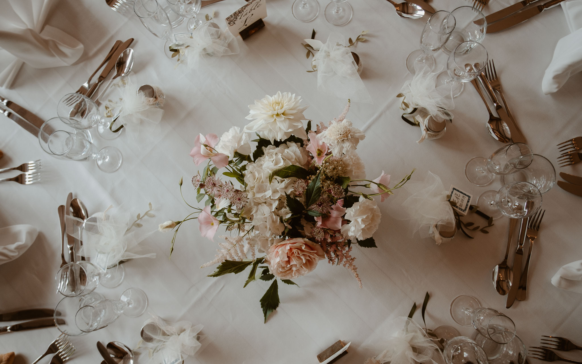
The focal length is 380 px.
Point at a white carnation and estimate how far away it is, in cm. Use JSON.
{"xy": [361, 219], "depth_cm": 59.1}
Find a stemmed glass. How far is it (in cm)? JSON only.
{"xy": [482, 319], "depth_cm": 80.6}
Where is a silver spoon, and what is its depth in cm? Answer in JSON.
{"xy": [503, 267], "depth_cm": 83.0}
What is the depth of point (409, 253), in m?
0.850
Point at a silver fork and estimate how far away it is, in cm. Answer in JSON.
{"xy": [532, 238], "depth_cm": 83.6}
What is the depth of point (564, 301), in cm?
82.0
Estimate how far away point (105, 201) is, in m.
0.915
